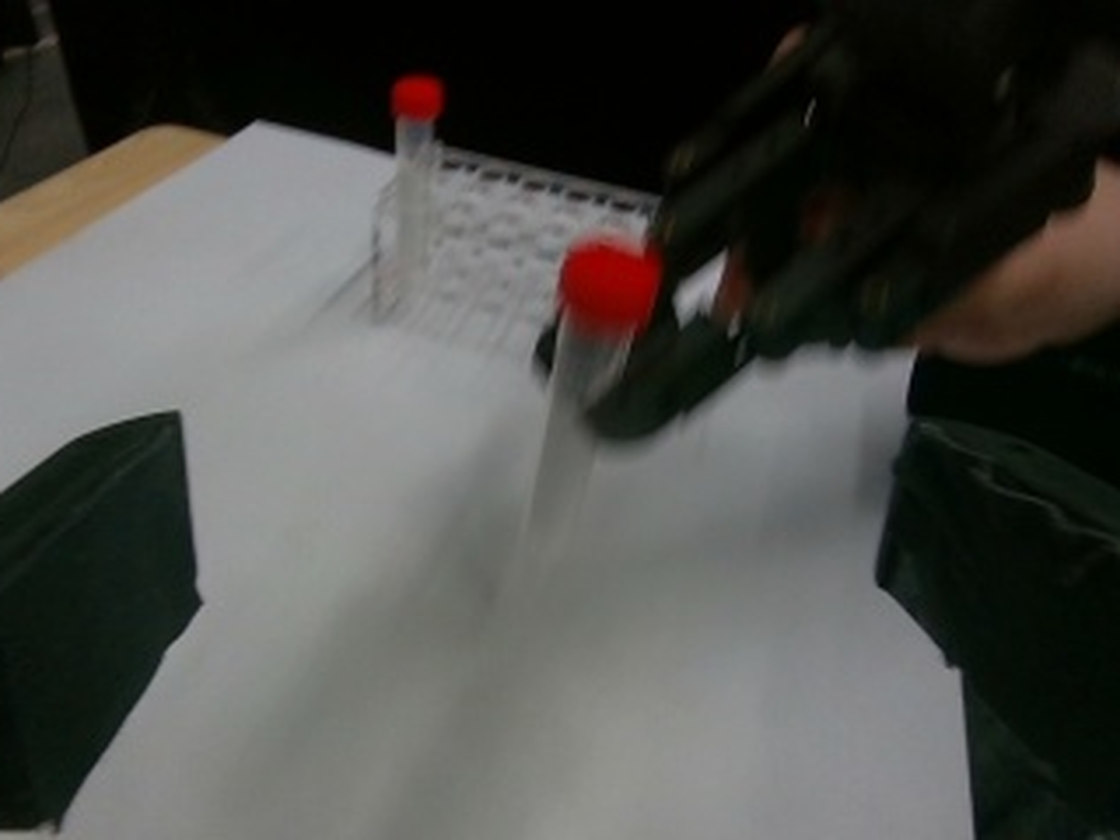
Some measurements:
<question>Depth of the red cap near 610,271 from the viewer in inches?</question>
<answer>6.2 in.</answer>
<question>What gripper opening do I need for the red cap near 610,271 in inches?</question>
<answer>0.8 in.</answer>
